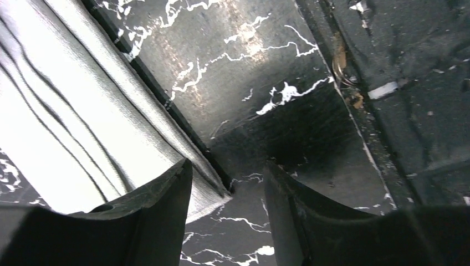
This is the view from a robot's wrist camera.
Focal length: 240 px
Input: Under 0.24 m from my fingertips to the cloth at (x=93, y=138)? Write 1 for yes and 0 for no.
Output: 1
